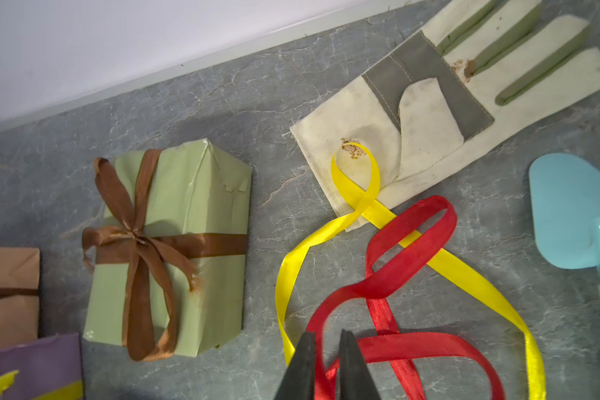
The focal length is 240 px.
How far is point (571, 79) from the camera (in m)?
0.202
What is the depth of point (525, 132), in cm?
21.3
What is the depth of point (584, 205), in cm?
18.2
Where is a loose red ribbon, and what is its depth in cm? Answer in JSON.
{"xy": [406, 257], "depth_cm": 21.0}
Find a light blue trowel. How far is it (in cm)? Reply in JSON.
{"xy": [591, 223], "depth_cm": 17.8}
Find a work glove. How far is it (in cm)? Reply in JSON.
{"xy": [426, 112], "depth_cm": 23.0}
